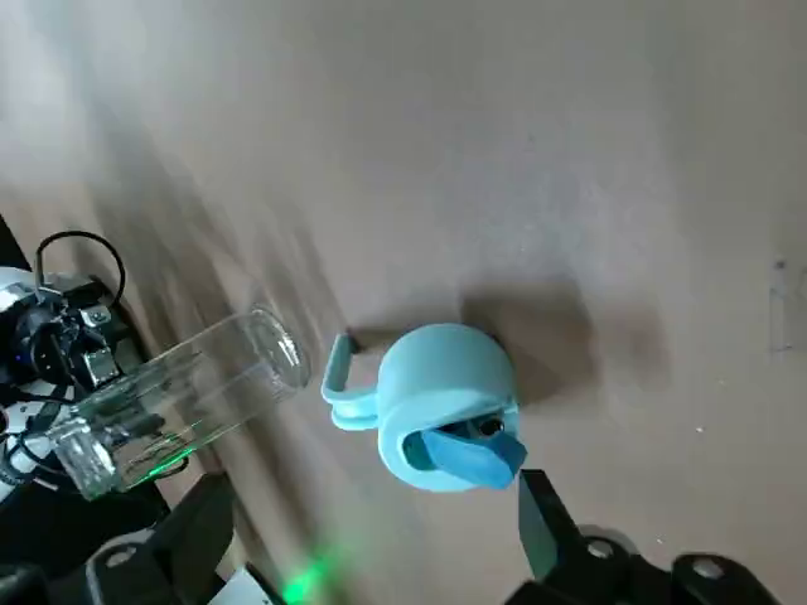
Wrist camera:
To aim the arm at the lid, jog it 2.4 centimeters right and 1.0 centimeters up.
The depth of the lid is 19.1 centimeters.
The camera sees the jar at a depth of 32.8 centimeters.
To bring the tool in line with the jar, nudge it left.
